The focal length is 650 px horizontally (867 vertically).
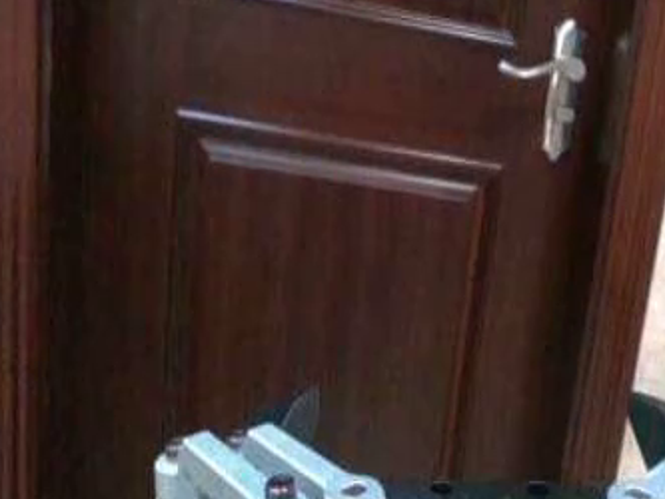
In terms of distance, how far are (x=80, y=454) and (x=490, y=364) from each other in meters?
0.560

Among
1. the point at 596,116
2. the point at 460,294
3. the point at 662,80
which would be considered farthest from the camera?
the point at 460,294

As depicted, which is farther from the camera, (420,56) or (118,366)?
(118,366)

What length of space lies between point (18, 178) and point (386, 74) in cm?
42.1

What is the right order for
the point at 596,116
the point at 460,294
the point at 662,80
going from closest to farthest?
the point at 662,80, the point at 596,116, the point at 460,294

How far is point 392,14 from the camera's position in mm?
811

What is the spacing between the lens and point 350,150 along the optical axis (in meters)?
0.850

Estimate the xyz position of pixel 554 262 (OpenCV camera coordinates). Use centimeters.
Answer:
(30.7, 1.4, 87.0)

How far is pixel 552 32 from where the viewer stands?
807 mm

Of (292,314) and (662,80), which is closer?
(662,80)

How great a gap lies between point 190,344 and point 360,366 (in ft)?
0.743

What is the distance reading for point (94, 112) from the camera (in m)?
0.848

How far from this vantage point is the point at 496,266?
0.876 meters

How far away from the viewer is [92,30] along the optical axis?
824 millimetres

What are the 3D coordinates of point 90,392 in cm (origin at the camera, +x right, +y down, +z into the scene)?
(-31.2, 13.9, 93.0)

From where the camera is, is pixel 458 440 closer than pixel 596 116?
No

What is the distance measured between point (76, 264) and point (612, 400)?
683 mm

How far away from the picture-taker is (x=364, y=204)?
86.4cm

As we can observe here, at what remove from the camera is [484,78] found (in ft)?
2.699

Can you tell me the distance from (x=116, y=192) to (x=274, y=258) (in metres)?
0.203

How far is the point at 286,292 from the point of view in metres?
0.895

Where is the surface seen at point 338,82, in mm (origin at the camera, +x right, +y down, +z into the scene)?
(9, -160, 832)

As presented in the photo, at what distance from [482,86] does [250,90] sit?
0.296 meters
